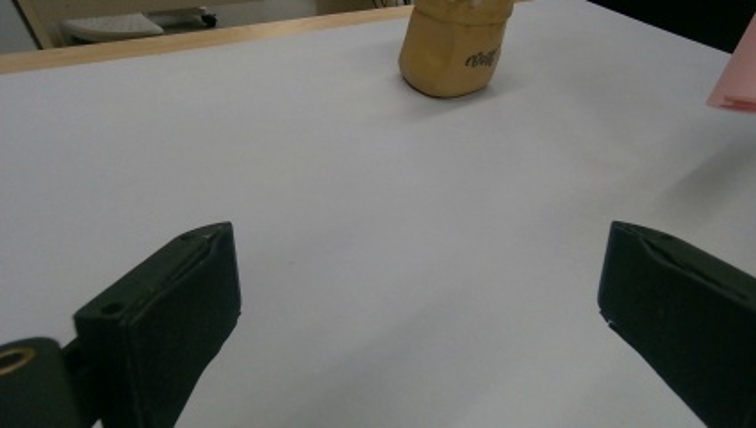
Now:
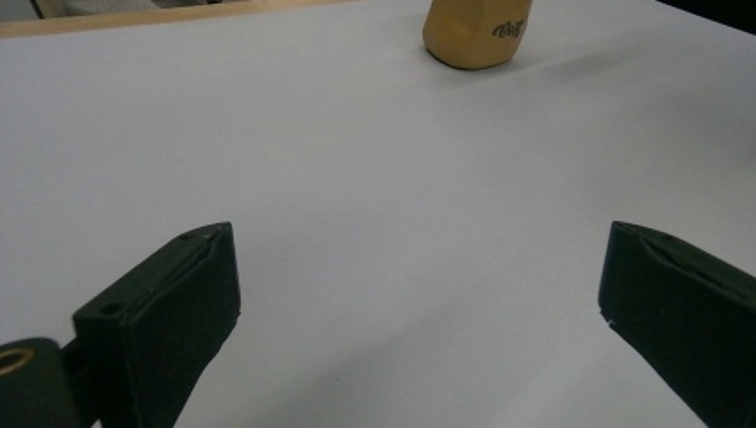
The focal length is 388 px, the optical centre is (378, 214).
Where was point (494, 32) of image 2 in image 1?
[466, 63]
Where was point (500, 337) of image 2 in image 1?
[456, 380]
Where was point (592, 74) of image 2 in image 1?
[567, 98]
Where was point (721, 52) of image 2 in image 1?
[695, 72]
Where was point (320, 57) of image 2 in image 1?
[297, 89]
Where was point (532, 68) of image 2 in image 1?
[507, 94]
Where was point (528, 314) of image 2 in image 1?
[486, 355]
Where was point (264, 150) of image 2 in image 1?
[237, 189]
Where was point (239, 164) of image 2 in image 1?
[211, 204]
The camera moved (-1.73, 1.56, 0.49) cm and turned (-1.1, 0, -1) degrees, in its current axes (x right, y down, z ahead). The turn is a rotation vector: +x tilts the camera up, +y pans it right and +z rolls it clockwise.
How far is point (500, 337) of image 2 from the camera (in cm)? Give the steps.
Match in image 1: (456, 380)
Lens distortion: small
Without the rotation = (456, 380) rotated by (1.1, 0, 1) degrees = (453, 373)
Parallax in x = 453 - 500 = -47 px
Pixels from centre = 453 - 378 = 75 px
Depth = (focal length * move right - pixels from centre * move ahead) / parallax = (388 * (-1.73) - 75 * 0.49) / (-47) = (-671.24 - 36.75) / (-47) = -707.99 / (-47) = 15.1 cm
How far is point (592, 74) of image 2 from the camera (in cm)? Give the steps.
Match in image 1: (567, 98)
Lens distortion: small
Without the rotation = (567, 98) rotated by (1.1, 0, 1) degrees = (570, 93)
Parallax in x = 570 - 592 = -22 px
Pixels from centre = 570 - 378 = 192 px
Depth = (focal length * move right - pixels from centre * move ahead) / parallax = (388 * (-1.73) - 192 * 0.49) / (-22) = (-671.24 - 94.08) / (-22) = -765.32 / (-22) = 34.8 cm
